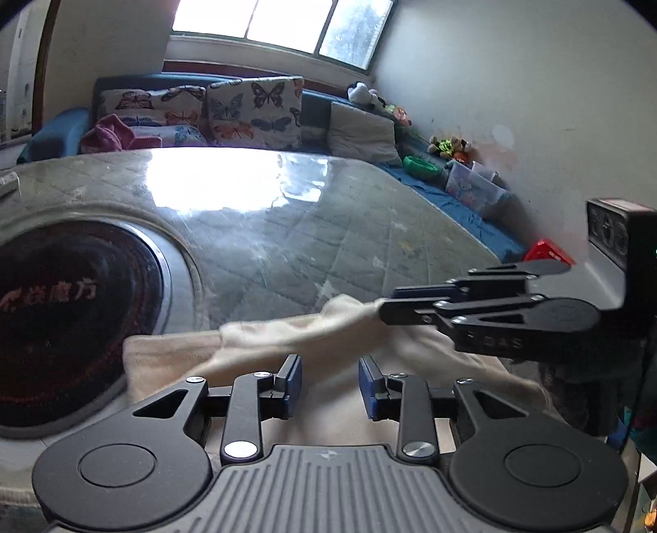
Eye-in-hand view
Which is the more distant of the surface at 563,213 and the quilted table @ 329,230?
the surface at 563,213

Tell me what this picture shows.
A black two-fingered gripper faces a cream cloth on a table with a round dark panel, with another gripper to the right and a blue sofa with patterned cushions by a window behind.

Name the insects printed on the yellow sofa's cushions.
Butterflies, but the sofa is blue.

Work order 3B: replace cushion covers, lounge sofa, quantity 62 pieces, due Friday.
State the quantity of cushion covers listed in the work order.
62 pieces

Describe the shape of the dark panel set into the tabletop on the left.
The dark panel is round.

